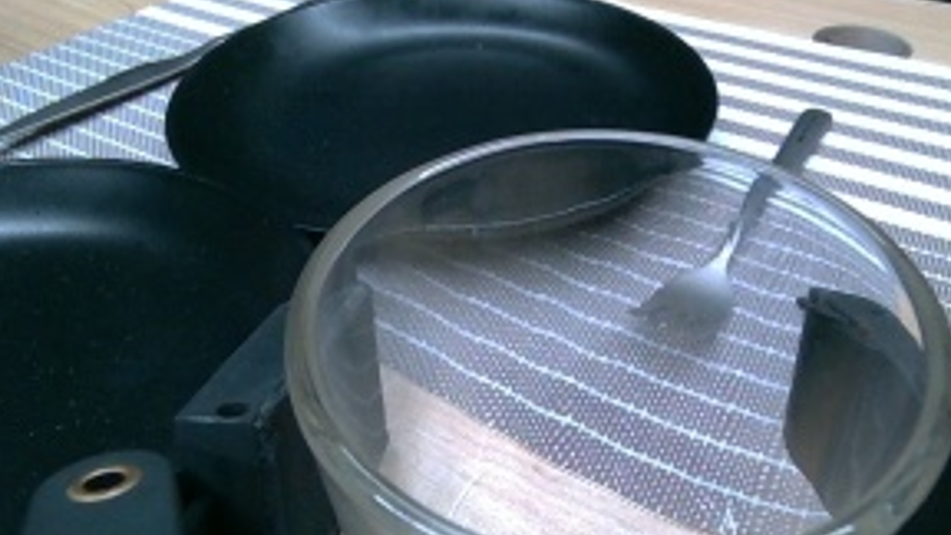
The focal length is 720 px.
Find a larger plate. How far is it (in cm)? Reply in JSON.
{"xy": [374, 80], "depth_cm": 32.3}
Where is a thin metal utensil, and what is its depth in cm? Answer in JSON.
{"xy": [685, 308], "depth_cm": 11.8}
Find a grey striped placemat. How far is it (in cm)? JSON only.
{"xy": [909, 160], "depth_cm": 29.1}
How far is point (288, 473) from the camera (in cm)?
7.6
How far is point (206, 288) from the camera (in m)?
0.201
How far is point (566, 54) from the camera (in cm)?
33.4
